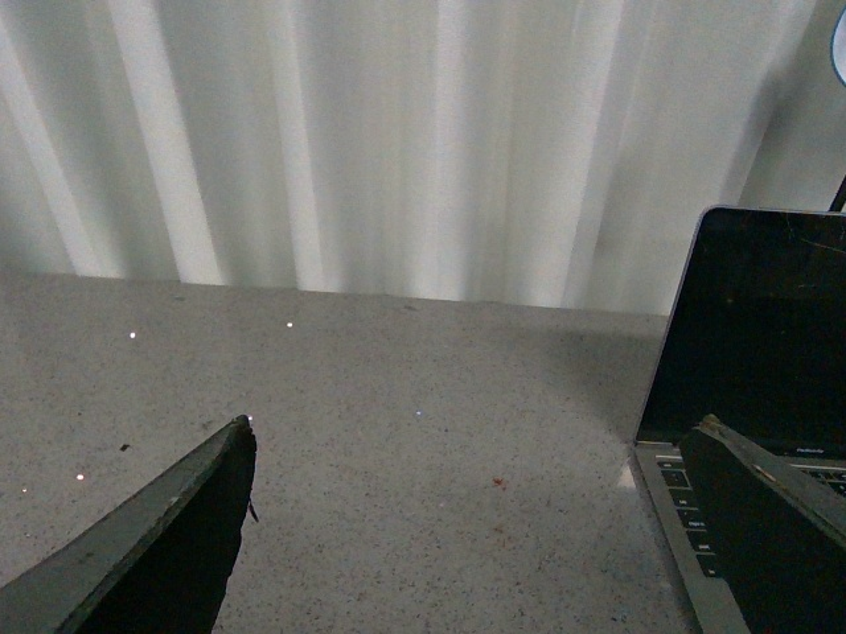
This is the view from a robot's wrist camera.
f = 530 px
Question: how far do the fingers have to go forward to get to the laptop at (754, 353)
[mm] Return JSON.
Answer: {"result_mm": 245}

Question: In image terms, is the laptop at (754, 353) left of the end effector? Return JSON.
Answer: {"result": false}

